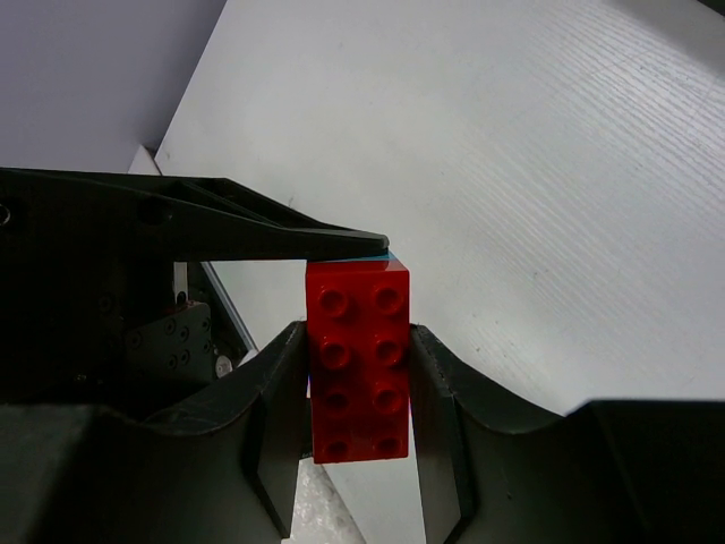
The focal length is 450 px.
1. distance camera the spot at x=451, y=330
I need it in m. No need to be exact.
~0.34 m
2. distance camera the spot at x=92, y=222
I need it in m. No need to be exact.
~0.11 m
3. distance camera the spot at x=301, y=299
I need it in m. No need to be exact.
~0.44 m
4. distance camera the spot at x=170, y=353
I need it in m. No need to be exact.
~0.17 m
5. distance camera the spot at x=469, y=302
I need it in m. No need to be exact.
~0.33 m
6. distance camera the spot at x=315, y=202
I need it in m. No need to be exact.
~0.44 m
